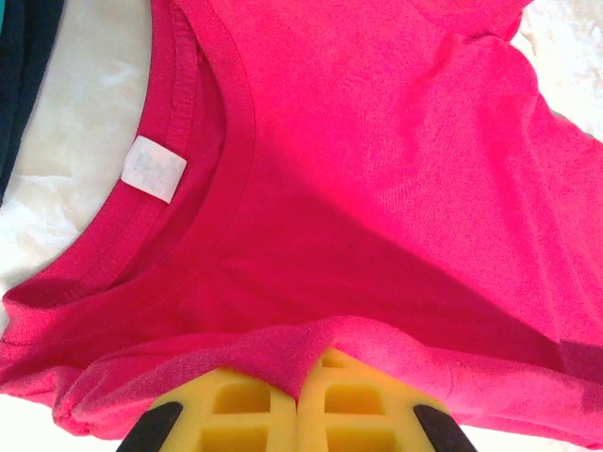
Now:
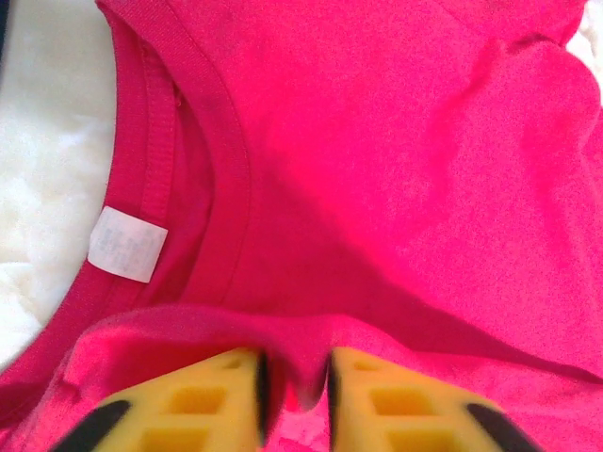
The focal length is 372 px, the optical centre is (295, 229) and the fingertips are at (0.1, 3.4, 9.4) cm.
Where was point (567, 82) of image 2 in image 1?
[512, 70]
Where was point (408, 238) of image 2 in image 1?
[383, 189]
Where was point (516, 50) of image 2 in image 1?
[470, 41]
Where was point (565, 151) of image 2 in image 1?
[513, 127]
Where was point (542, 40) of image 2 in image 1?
[490, 36]
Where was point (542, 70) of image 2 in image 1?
[491, 59]
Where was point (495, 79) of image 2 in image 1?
[453, 64]
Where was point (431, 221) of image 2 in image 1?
[403, 177]
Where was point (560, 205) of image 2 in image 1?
[510, 173]
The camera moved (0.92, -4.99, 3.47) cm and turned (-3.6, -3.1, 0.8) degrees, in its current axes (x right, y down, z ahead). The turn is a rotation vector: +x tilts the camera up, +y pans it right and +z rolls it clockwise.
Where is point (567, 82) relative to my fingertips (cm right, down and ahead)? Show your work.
Same point in image 1: (512, 70)
Lens distortion: small
Corrected for the turn = (512, 70) rotated by (3.6, 3.1, -0.8) degrees = (545, 32)
Shift in y = 32 - 82 = -50 px
Pixels from centre = 32 - 229 = -197 px
Depth = (focal length * move down - pixels from centre * move ahead) / shift = (372 * (-4.99) - (-197) * 3.47) / (-50) = (-1856.28 - (-683.59)) / (-50) = -1172.69 / (-50) = 23.5 cm
Right of the camera ~ 17.4 cm
Down from the camera ~ -9.5 cm
From the fingertips = (right, down, depth) - fingertips = (17.4, -9.5, 23.5) - (0.1, 3.4, 9.4) = (17.3, -12.9, 14.1) cm
Is that point where the fingertips would close? no
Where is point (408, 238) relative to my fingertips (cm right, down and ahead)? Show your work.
Same point in image 1: (383, 189)
Lens distortion: small
Corrected for the turn = (383, 189) rotated by (3.6, 3.1, -0.8) degrees = (405, 163)
Shift in y = 163 - 238 = -75 px
Pixels from centre = 163 - 229 = -66 px
Depth = (focal length * move down - pixels from centre * move ahead) / shift = (372 * (-4.99) - (-66) * 3.47) / (-75) = (-1856.28 - (-229.02)) / (-75) = -1627.26 / (-75) = 21.7 cm
Right of the camera = (x - centre x) * depth / focal length = (408 - 295) * 21.7 / 372 = 6.6 cm
Down from the camera = (y - centre y) * depth / focal length = (238 - 229) * 21.7 / 372 = 0.5 cm
From the fingertips = (right, down, depth) - fingertips = (6.6, 0.5, 21.7) - (0.1, 3.4, 9.4) = (6.5, -2.9, 12.3) cm
Is that point where the fingertips would close? no
